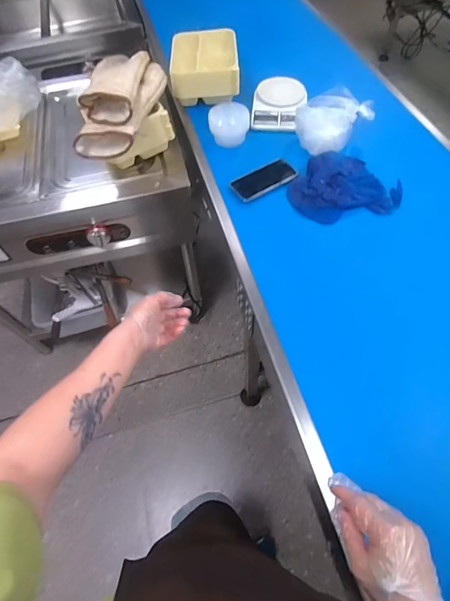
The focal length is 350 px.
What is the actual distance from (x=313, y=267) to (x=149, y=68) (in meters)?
0.637

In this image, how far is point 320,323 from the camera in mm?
779

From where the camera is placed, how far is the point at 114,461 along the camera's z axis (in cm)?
128.5

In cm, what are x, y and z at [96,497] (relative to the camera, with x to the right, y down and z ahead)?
(-44.7, 68.5, 123.1)

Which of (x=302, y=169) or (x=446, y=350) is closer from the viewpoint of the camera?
(x=446, y=350)

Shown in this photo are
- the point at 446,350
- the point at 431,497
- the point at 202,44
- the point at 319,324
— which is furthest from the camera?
the point at 202,44

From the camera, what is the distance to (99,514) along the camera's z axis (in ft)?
3.945

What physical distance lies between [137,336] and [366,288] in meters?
0.511

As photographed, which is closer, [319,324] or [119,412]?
[319,324]

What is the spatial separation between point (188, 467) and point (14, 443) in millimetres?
1054

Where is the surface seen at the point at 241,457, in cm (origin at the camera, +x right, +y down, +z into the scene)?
(5.8, 54.9, 124.4)

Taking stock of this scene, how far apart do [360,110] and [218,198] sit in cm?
41.1

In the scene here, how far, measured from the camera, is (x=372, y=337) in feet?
2.412

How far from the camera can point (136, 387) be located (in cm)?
140.0

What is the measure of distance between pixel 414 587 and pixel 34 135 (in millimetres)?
1275

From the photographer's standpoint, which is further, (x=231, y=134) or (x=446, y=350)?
(x=231, y=134)

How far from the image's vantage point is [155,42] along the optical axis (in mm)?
1281

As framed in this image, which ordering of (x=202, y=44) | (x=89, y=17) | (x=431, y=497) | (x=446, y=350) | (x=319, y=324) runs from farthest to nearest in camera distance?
(x=89, y=17)
(x=202, y=44)
(x=319, y=324)
(x=446, y=350)
(x=431, y=497)

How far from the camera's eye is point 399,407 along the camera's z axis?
2.239 ft

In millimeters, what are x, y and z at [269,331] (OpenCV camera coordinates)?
(82, 58, 662)

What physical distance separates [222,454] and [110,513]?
42.5 centimetres

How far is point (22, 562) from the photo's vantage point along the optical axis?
0.243 meters

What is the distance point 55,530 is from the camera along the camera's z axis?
3.865 feet
